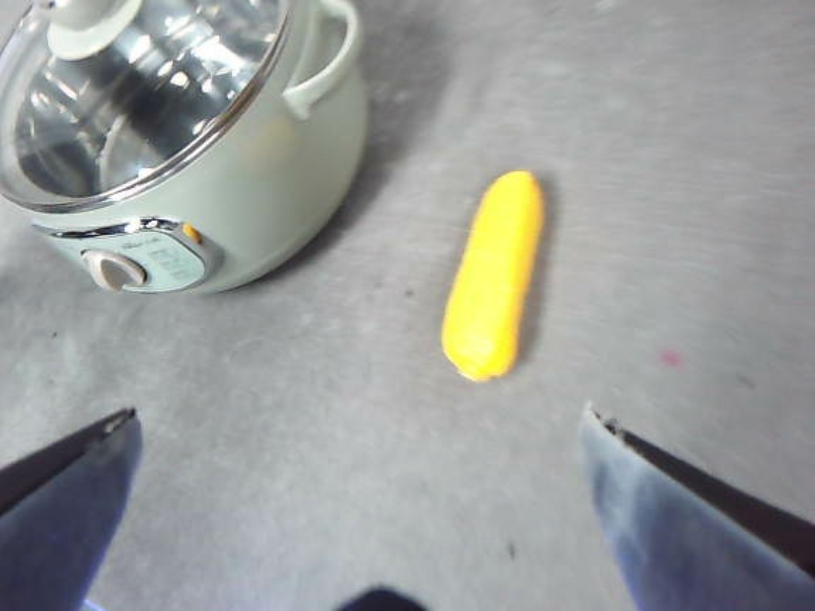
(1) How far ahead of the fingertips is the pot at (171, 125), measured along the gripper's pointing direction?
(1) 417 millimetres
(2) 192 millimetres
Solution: 1
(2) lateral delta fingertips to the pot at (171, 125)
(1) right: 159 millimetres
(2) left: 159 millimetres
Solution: 2
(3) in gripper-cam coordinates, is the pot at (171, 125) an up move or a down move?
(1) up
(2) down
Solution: 1
